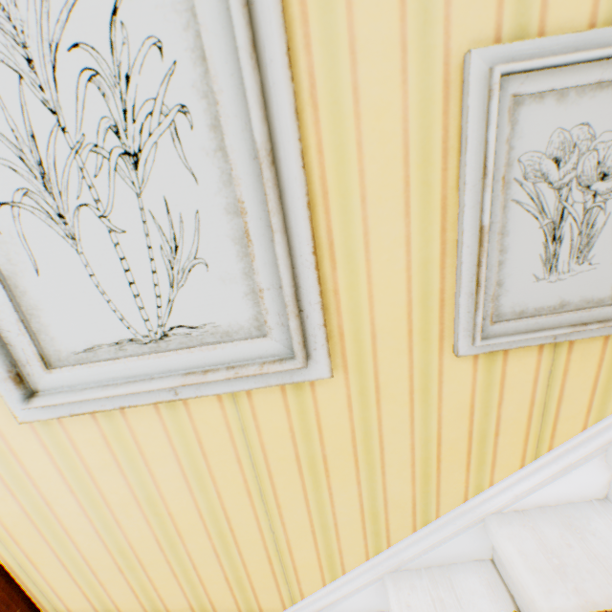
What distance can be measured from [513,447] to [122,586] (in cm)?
134

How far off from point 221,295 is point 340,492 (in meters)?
0.70

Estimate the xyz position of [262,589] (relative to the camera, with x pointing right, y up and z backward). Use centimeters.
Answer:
(-15, -100, -108)

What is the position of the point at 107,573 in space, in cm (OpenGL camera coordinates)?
(-65, -88, -101)

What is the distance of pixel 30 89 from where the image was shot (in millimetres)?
505

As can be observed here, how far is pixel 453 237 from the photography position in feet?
2.12

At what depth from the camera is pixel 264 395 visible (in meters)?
0.77

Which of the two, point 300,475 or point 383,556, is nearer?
point 300,475

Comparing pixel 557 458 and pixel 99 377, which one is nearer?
pixel 99 377

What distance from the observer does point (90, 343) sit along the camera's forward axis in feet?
2.23

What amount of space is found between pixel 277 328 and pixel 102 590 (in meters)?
1.17

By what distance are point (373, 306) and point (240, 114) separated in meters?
0.45

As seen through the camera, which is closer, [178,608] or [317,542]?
[317,542]

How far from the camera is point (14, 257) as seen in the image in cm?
60

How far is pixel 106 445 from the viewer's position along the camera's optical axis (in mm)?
810

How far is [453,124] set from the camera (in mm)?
567

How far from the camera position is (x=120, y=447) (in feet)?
2.67

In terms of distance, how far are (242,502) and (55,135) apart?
3.25ft

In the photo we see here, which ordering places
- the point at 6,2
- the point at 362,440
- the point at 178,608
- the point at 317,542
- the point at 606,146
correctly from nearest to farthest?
the point at 6,2, the point at 606,146, the point at 362,440, the point at 317,542, the point at 178,608

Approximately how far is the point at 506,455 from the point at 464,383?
0.31 metres

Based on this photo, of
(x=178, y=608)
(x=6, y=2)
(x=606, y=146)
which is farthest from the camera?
(x=178, y=608)

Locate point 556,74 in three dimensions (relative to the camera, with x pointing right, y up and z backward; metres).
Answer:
(0.43, 0.40, -0.53)

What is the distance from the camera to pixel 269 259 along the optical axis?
61cm
